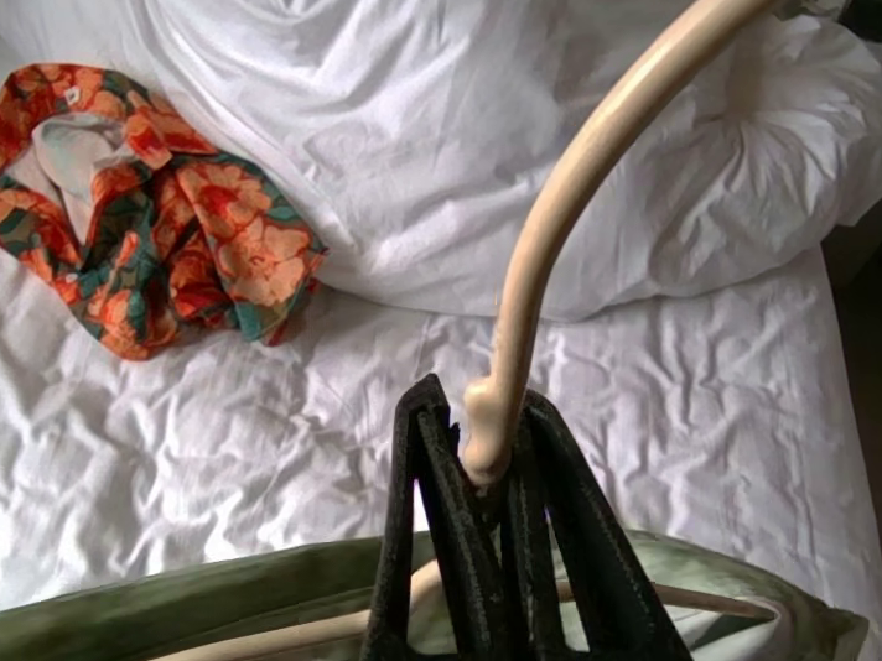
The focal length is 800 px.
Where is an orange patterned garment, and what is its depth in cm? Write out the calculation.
Location: (145, 218)
Opposite edges: (71, 309), (197, 133)
Apparent size = √((197 - 71)² + (309 - 133)²) = 216 px
True size ≈ 22.5 cm
Distance = focal length × true size / apparent size = 800 × 22.5 / 216 = 83.3 cm
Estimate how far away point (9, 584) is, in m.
0.673
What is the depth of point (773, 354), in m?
0.891
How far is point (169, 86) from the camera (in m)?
0.861
